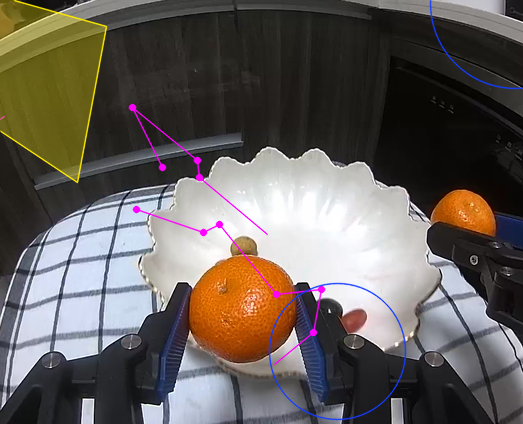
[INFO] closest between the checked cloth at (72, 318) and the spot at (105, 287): The checked cloth at (72, 318)
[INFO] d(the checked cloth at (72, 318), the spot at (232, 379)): 18.2 cm
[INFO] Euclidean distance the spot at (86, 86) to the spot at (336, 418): 70.4 cm
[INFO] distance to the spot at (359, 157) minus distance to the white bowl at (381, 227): 53.7 cm
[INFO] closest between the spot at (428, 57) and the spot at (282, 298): The spot at (282, 298)
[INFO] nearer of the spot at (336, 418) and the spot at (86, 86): The spot at (336, 418)
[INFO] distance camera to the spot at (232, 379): 20.5 cm
